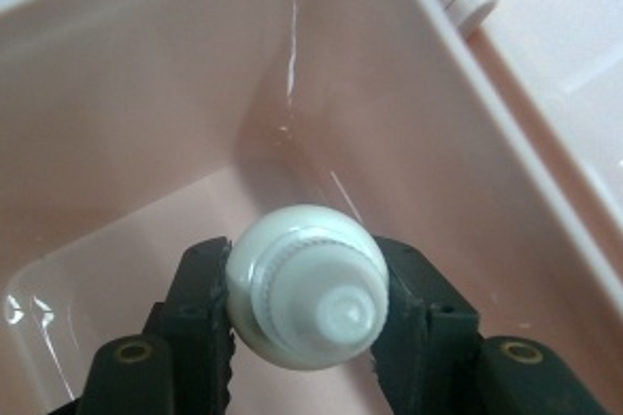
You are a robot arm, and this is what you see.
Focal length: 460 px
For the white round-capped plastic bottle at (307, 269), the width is 2.8 cm.
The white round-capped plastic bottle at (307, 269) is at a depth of 7.9 cm.
